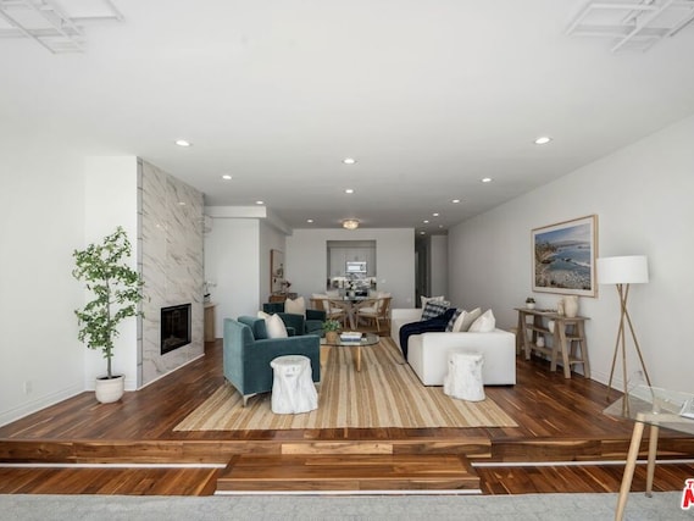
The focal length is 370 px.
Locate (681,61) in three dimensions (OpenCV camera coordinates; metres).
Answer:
(2.17, -1.29, 2.35)

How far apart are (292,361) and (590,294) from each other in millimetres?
3755

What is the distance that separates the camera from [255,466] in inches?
109

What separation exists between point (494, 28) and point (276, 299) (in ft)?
24.1

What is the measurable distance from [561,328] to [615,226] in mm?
1390

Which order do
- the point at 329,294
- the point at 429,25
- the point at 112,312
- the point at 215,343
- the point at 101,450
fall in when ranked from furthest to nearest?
the point at 329,294 > the point at 215,343 > the point at 112,312 > the point at 101,450 > the point at 429,25

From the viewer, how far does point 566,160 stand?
4.38m

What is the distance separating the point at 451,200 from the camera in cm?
677

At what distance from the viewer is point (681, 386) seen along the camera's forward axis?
336 cm

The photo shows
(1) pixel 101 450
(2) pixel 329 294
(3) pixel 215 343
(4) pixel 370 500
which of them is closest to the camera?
(4) pixel 370 500

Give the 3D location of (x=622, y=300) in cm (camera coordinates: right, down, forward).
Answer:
(284, 41, 374)

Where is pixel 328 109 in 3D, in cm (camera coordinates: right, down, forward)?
(-15, -123, 298)

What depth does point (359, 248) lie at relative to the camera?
1225cm

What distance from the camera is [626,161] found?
156 inches

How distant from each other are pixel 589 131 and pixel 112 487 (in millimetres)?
4992

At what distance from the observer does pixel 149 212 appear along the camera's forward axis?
177 inches

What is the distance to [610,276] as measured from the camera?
11.9 feet

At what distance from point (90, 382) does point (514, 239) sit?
22.0 ft

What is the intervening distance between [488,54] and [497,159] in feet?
7.35

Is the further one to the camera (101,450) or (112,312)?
(112,312)

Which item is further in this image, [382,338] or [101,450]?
[382,338]

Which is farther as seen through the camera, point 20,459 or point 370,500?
point 20,459

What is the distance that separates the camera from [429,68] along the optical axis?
2404mm
